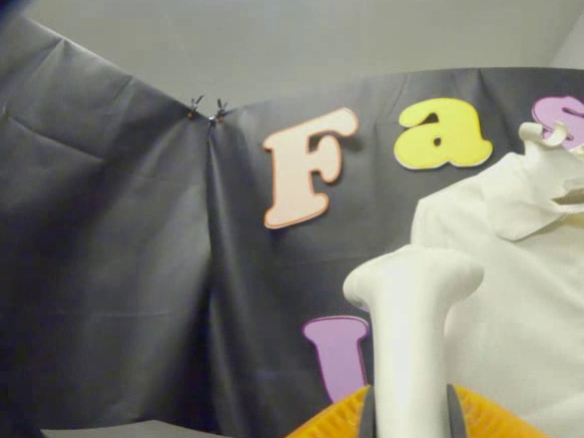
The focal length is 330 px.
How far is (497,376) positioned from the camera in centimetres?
21.4

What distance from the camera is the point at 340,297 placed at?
2.150 feet

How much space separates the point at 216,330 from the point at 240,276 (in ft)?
0.51

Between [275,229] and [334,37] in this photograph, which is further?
[334,37]

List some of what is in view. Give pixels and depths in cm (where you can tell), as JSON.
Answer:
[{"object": "white garment steamer", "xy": [415, 354], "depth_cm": 11.9}, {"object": "black cloth wall", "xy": [67, 255]}]

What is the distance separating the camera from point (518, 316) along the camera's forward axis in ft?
0.77

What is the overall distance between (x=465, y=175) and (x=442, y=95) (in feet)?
1.06

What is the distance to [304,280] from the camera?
70.8 cm

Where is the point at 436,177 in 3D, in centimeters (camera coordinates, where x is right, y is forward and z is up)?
(30.9, 66.4, 10.9)

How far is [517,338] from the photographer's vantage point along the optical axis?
0.22m

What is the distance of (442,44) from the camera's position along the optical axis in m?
1.78

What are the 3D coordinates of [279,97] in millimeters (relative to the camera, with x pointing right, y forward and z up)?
(-68, 1005, 442)

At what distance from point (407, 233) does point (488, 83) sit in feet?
1.96

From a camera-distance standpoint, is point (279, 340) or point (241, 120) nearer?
point (279, 340)

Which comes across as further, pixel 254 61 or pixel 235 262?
pixel 254 61

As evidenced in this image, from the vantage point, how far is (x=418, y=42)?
1797 millimetres

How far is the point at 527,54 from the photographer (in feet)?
5.54

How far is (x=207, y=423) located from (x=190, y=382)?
0.385 ft
